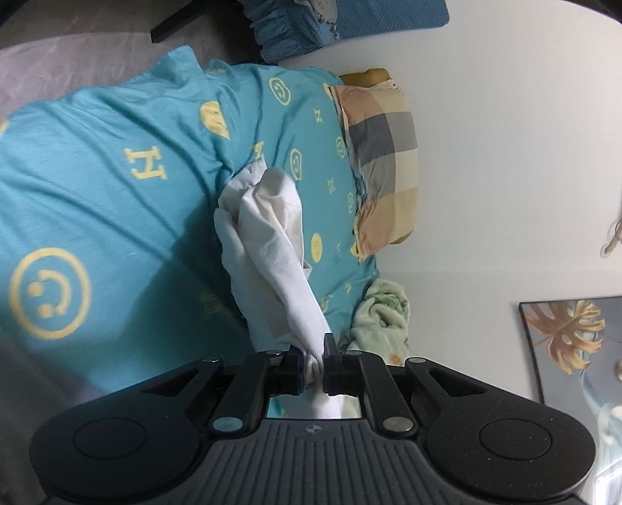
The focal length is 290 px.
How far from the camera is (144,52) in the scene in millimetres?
600

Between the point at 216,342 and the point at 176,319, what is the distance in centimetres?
8.1

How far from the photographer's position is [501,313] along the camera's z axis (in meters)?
1.248

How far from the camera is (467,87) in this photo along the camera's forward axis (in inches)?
40.52

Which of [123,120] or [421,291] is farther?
[421,291]

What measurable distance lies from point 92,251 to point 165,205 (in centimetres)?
10.9

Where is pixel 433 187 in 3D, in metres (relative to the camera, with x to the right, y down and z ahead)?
(0.603, -0.423, 1.361)

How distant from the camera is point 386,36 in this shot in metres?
1.012

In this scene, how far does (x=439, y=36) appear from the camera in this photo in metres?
0.931

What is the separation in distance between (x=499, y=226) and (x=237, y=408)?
1674mm

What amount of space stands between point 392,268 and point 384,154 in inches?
31.02

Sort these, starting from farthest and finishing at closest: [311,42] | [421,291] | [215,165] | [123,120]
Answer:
[421,291] → [311,42] → [215,165] → [123,120]

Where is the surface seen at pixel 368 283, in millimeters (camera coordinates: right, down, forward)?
(236, 64, 1281)

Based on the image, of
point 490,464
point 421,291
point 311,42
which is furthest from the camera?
point 421,291

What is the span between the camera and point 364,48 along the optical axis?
107.7cm

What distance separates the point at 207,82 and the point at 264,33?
28.67 inches

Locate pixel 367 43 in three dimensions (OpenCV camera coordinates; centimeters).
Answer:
(25.0, -108.1, 105.9)

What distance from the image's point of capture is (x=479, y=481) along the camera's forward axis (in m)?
0.037

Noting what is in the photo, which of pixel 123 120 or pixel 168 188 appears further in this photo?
pixel 168 188

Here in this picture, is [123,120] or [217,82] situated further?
[217,82]

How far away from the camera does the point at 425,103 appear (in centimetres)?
114.3

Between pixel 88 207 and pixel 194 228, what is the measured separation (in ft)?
0.511

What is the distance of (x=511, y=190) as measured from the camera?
4.018 feet
